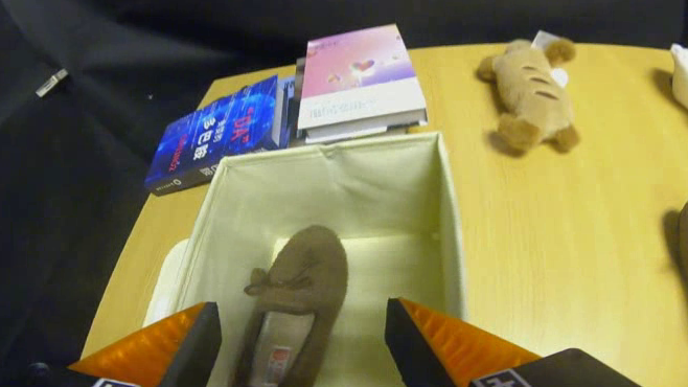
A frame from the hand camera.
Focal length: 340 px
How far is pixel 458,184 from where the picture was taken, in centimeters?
42.3

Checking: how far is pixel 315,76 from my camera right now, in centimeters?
46.9

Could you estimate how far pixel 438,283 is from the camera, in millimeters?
336

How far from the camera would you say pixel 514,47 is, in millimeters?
477

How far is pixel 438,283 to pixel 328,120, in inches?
9.8

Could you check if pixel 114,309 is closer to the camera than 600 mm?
Yep.

